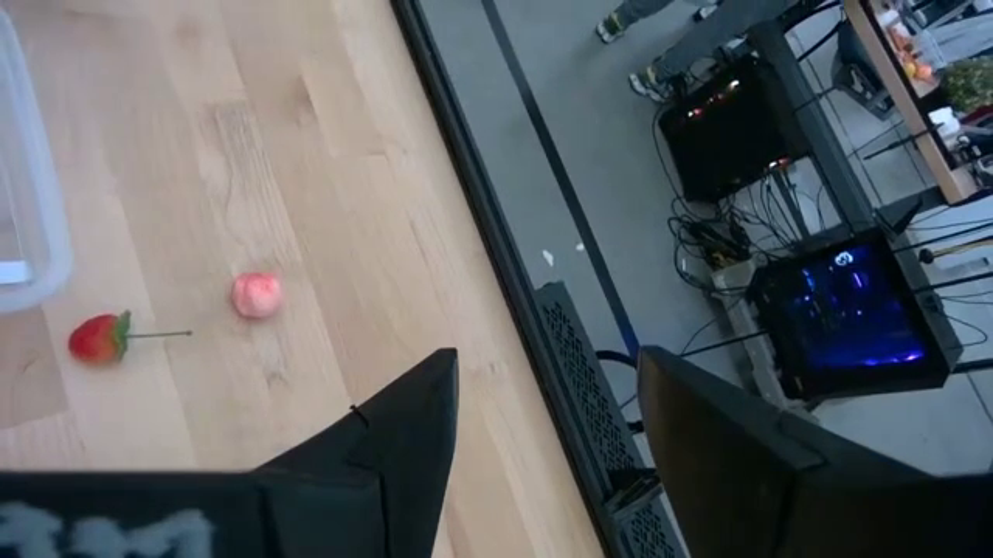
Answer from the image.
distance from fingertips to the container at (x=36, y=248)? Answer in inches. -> The gap between the jaw tips and the container at (x=36, y=248) is about 10.3 inches.
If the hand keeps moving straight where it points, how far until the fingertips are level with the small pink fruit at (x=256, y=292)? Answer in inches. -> Moving straight along its axis, the tool tip reaches the level of the small pink fruit at (x=256, y=292) after 7.5 inches.
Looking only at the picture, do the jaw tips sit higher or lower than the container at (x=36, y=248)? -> In the picture, the jaw tips appear lower than the container at (x=36, y=248).
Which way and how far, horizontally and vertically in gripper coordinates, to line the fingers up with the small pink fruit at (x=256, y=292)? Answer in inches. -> The alignment correction needed for the small pink fruit at (x=256, y=292) in gripper coordinates is 6.2 inches to the left and 2.3 inches down.
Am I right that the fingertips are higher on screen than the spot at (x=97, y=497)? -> Yes.
